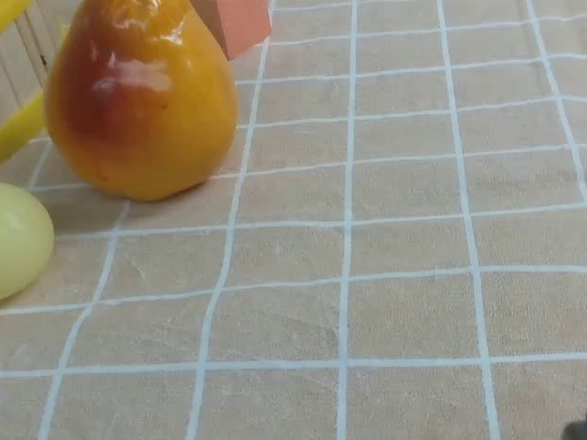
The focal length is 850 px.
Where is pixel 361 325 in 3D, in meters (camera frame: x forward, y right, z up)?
(0.296, 0.024, -0.037)

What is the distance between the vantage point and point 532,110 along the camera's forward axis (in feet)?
1.26

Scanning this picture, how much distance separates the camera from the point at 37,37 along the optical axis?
1.402ft

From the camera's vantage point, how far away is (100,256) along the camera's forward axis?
34.8cm

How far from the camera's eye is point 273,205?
14.06 inches

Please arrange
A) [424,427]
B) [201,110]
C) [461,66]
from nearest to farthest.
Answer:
[424,427] → [201,110] → [461,66]

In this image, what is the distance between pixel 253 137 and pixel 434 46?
0.372 feet

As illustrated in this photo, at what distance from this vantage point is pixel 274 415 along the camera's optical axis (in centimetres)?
27.1

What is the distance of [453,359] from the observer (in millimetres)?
277

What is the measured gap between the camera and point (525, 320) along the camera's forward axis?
11.24 inches

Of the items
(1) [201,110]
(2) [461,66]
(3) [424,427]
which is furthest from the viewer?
(2) [461,66]

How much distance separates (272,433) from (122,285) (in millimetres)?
99

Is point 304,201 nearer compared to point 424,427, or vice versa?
point 424,427

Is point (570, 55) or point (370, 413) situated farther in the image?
point (570, 55)

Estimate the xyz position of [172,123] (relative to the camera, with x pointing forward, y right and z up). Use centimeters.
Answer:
(33.8, -4.7, 3.7)

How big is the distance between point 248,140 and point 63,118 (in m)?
0.09

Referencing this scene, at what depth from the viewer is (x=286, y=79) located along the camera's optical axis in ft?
1.44

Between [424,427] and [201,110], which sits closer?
[424,427]

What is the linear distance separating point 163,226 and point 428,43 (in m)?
0.18

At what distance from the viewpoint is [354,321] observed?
29.7cm

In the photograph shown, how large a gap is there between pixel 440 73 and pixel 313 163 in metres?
0.09

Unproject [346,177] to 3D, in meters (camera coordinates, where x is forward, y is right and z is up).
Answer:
(0.365, 0.023, 0.018)

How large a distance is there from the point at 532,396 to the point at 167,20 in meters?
0.20
